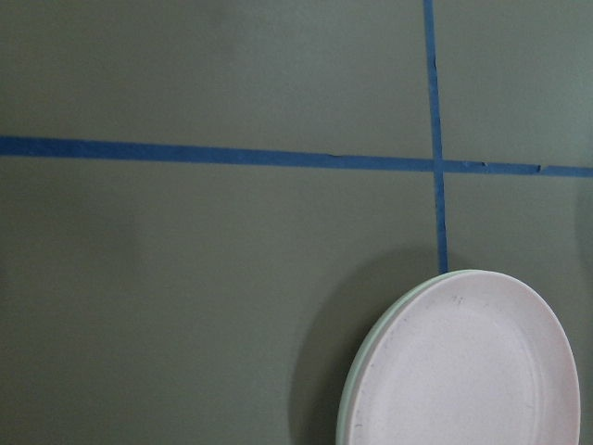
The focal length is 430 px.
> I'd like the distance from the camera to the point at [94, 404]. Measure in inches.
Seen from the camera, the point at [94, 404] lies at a depth of 9.3 inches.
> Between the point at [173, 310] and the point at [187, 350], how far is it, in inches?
The real-world distance between the point at [187, 350] and the point at [173, 310] is approximately 1.0 inches.
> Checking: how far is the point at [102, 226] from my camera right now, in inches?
From where the picture was taken, the point at [102, 226] is about 9.4 inches away.
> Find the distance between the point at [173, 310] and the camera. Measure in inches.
The point at [173, 310] appears at a camera distance of 10.0 inches.
